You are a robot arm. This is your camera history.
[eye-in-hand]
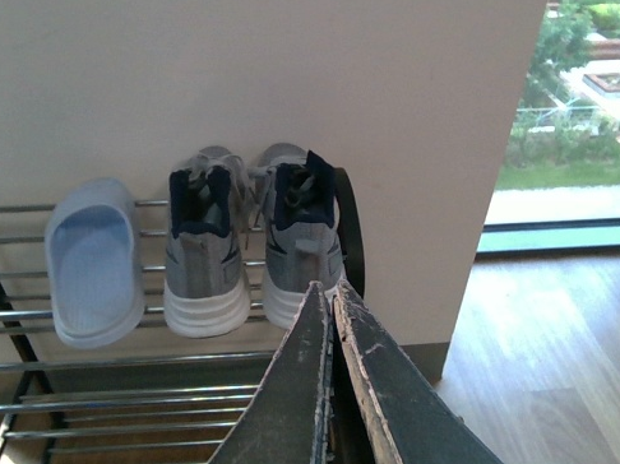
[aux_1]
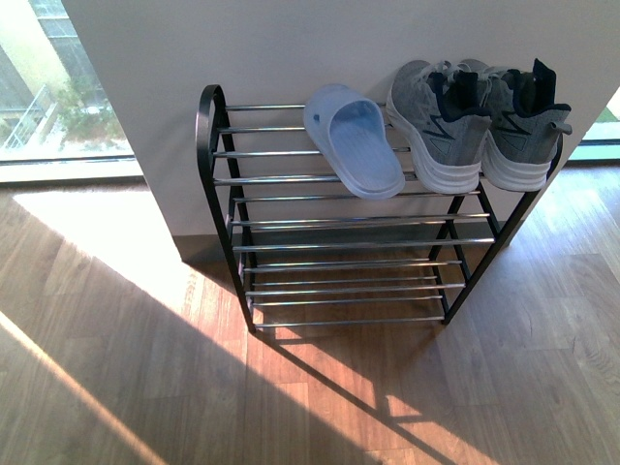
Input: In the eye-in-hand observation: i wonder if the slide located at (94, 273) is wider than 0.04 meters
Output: yes
